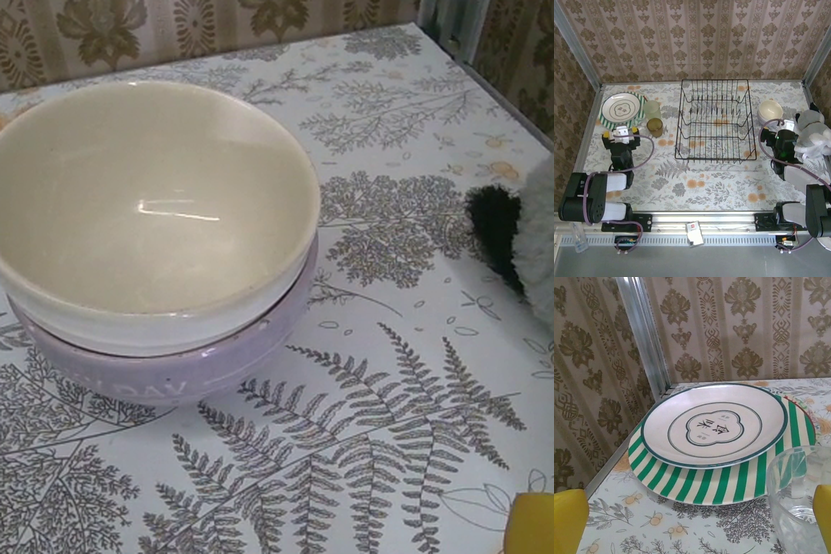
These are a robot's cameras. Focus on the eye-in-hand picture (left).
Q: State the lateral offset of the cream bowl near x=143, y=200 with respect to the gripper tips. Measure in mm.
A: left by 33
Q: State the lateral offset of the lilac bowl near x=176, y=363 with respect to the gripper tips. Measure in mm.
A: left by 15
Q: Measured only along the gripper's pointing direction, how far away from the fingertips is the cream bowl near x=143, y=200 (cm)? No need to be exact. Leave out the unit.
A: 16
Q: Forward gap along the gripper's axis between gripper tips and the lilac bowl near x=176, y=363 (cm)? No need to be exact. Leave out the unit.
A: 8
